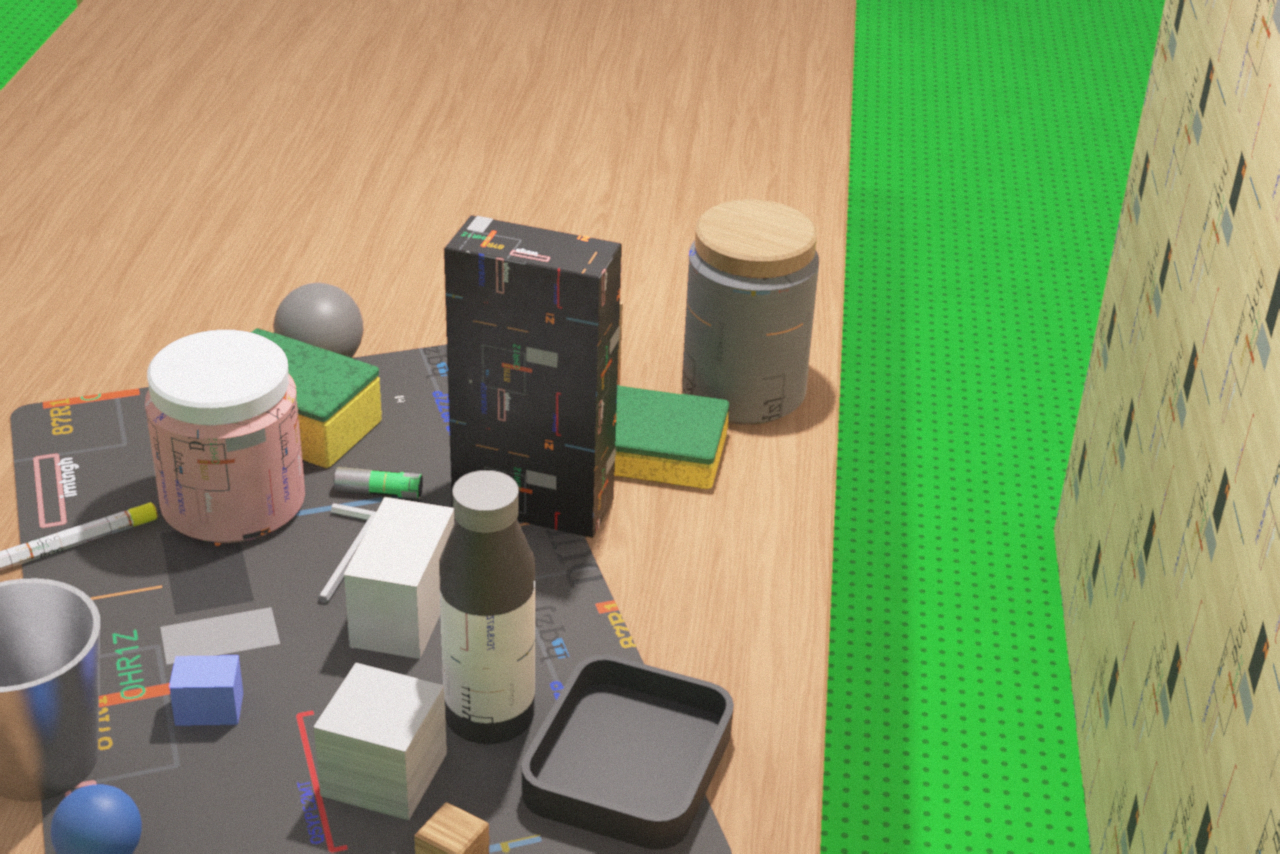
- Depth estimate for the battery seen at (378, 482), please.
- 107.0 centimeters
- the jar seen at (750, 309) vs the spot at (618, 754), which is further away
- the jar seen at (750, 309)
- what depth is the box seen at (535, 366) at
- 99.6 centimeters
